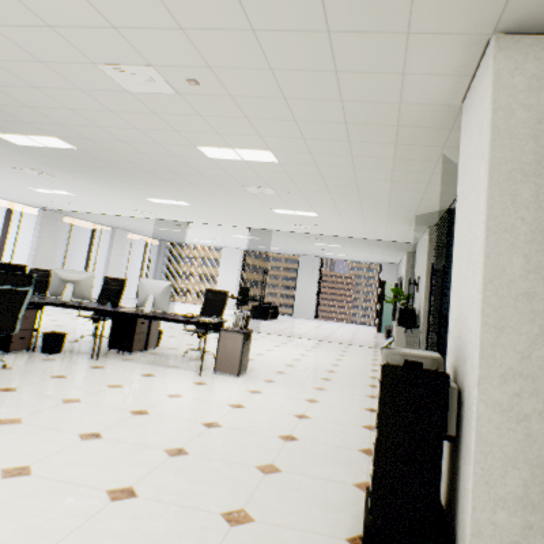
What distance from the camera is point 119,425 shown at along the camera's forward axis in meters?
4.23

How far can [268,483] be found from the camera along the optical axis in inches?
130

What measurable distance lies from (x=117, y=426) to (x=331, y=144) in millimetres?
3459

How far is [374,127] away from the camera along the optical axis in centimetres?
402

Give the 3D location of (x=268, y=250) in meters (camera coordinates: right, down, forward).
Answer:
(-0.06, -1.16, 21.29)

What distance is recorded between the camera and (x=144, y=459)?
355cm

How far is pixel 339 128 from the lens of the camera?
419 centimetres

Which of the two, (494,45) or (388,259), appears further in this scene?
(388,259)

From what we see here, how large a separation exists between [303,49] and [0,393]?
446 cm

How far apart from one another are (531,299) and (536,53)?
1.43m

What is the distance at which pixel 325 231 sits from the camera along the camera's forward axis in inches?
470

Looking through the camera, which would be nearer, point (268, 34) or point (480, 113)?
point (480, 113)

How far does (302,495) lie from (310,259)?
18301 mm

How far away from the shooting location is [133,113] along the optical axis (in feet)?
15.2

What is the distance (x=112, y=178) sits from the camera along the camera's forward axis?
329 inches

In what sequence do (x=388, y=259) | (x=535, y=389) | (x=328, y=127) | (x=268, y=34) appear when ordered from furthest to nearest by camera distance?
(x=388, y=259) → (x=328, y=127) → (x=268, y=34) → (x=535, y=389)

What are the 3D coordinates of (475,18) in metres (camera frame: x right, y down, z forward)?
(1.16, -1.45, 2.22)

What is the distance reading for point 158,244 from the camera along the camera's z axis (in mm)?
22643

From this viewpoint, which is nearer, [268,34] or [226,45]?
[268,34]

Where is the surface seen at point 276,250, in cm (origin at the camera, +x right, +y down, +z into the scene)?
(32, -112, 2069)

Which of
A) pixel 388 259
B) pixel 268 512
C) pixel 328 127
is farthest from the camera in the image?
pixel 388 259

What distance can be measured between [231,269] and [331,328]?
7017 mm

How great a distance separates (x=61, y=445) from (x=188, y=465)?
1.00 m
